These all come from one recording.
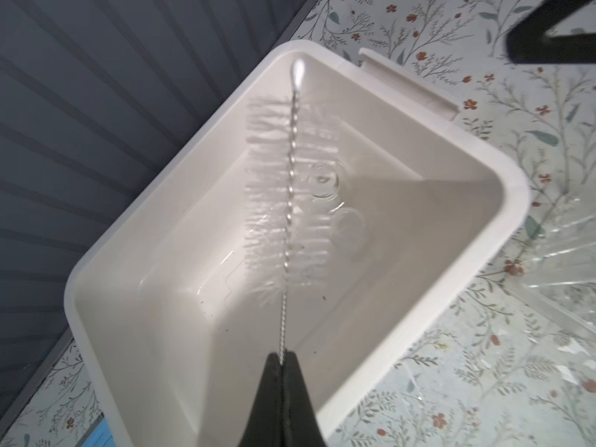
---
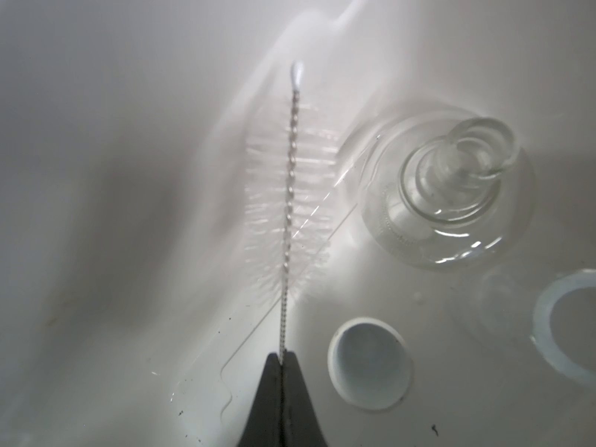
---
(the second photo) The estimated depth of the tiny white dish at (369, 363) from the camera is 141 millimeters.
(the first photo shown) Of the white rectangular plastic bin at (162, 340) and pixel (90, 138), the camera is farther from pixel (90, 138).
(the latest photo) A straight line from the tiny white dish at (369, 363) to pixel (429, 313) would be 55 millimeters long.
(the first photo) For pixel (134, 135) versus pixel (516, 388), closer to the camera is pixel (516, 388).
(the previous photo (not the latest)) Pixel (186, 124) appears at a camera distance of 432 millimeters.
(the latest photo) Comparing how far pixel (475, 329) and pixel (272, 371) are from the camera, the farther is pixel (475, 329).
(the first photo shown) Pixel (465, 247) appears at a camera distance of 166 millimeters.
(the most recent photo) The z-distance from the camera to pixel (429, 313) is 168 millimeters.
